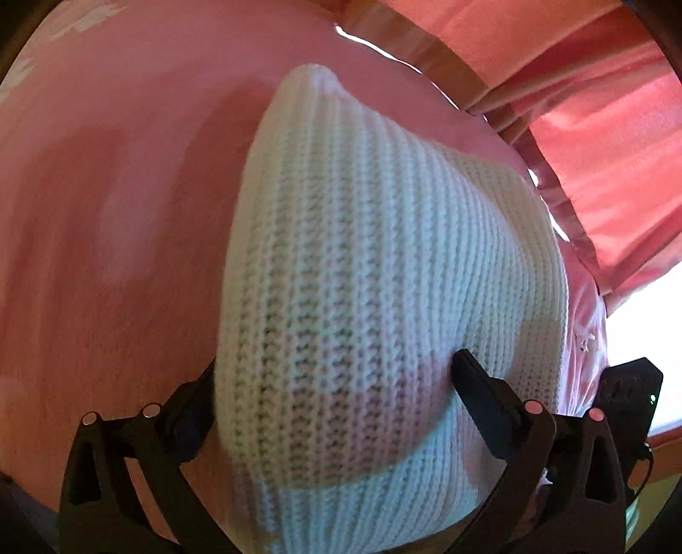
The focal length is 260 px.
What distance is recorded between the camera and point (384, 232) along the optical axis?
0.09m

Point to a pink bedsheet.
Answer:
[107,213]

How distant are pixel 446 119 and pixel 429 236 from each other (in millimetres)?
325

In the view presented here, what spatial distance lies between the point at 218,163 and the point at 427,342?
0.13 meters

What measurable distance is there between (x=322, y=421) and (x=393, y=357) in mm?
30

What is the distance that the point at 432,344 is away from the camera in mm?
92

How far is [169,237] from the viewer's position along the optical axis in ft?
0.33

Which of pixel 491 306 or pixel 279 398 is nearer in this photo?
pixel 279 398

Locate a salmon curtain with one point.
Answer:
(597, 128)

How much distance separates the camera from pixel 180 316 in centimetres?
9.6

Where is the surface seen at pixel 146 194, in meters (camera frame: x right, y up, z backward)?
(-0.092, 0.042, -0.097)

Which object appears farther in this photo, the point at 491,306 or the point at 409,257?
the point at 491,306

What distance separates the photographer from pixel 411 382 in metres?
0.08

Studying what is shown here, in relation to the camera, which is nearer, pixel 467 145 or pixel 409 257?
pixel 409 257

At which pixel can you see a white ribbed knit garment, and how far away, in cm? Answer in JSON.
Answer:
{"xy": [375, 273], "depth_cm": 8.3}

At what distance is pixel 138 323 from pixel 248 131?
12.2cm

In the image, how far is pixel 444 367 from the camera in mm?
95

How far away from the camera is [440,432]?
89 millimetres

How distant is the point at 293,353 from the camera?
7.2 centimetres

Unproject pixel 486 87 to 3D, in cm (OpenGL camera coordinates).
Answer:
(25.7, 34.1, -30.9)
